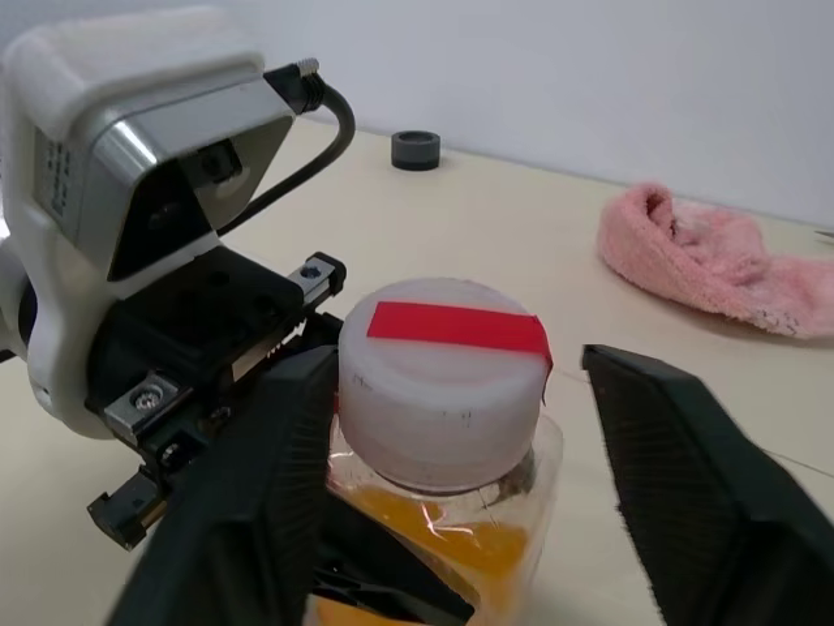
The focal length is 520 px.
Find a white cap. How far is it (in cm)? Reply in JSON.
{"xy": [441, 416], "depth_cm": 8.6}
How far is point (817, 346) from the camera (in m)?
0.35
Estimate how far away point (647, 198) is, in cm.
37.9
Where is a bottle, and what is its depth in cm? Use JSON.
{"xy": [447, 453], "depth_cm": 9.0}
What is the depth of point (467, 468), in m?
0.09
